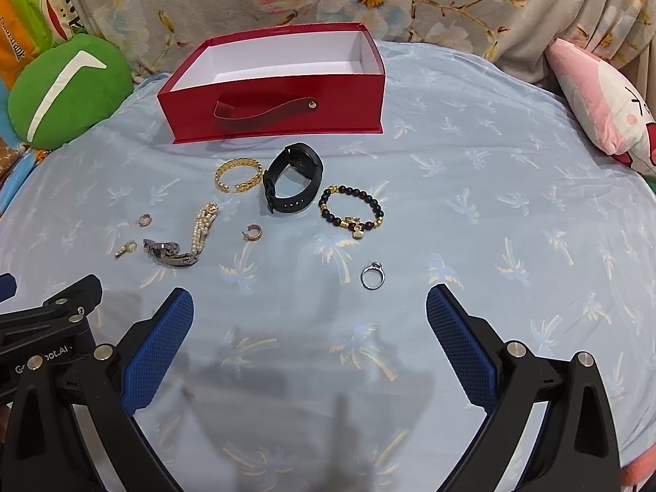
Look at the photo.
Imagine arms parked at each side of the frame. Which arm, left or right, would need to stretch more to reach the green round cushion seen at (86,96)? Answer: right
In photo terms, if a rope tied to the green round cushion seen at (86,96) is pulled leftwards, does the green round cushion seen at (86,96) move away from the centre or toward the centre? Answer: away from the centre
